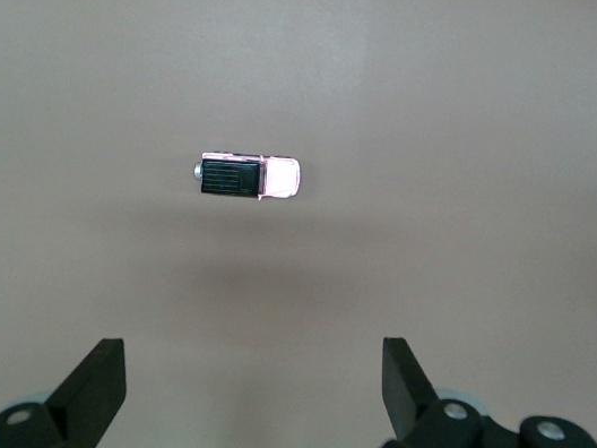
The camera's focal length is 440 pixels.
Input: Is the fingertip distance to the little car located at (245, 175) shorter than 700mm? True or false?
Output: True
